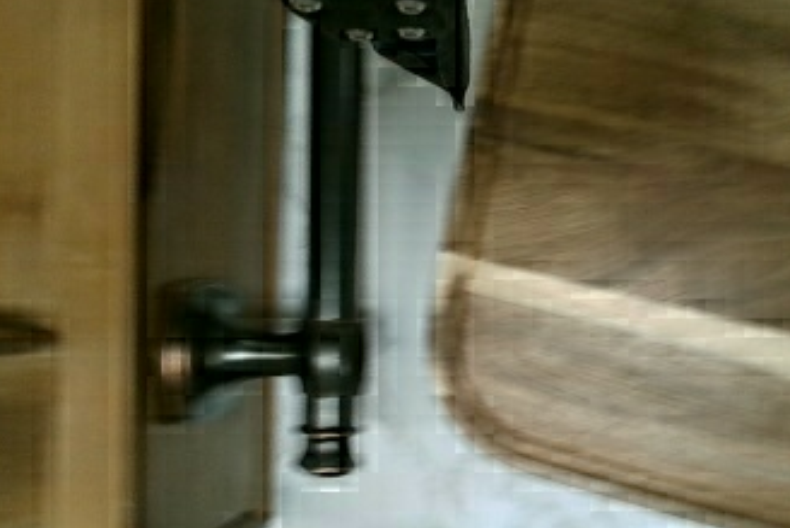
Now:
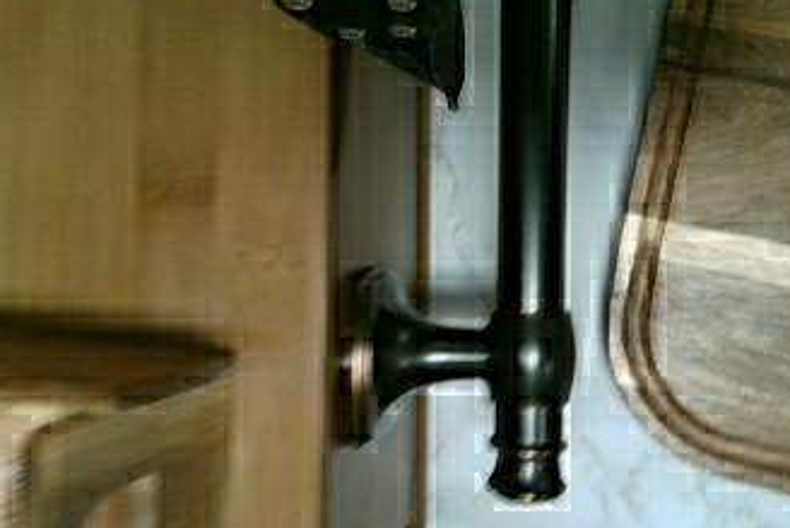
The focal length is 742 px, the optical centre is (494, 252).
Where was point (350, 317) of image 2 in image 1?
[169, 317]
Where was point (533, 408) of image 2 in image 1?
[325, 398]
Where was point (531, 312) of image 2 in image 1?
[327, 319]
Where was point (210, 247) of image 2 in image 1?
[45, 250]
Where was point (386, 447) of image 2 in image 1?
[215, 431]
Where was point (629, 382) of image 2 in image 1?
[444, 391]
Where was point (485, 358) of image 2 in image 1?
[292, 357]
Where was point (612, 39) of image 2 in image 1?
[442, 107]
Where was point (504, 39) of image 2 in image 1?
[317, 102]
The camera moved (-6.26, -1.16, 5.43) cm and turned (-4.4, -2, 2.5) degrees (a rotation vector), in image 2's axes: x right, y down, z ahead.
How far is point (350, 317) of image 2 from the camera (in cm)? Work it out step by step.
In image 1: (169, 317)
Lens distortion: small
Without the rotation = (169, 317) rotated by (4.4, 2, -2.5) degrees = (203, 273)
Parallax in x = 203 - 350 = -147 px
Pixels from centre = 203 - 494 = -291 px
Depth = (focal length * move right - pixels from centre * move ahead) / parallax = (742 * (-6.26) - (-291) * 5.43) / (-147) = (-4644.92 - (-1580.13)) / (-147) = -3064.79 / (-147) = 20.8 cm
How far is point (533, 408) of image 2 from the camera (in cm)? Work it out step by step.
In image 1: (325, 398)
Lens distortion: small
Without the rotation = (325, 398) rotated by (4.4, 2, -2.5) degrees = (359, 345)
Parallax in x = 359 - 533 = -174 px
Pixels from centre = 359 - 494 = -135 px
Depth = (focal length * move right - pixels from centre * move ahead) / parallax = (742 * (-6.26) - (-135) * 5.43) / (-174) = (-4644.92 - (-733.05)) / (-174) = -3911.87 / (-174) = 22.5 cm
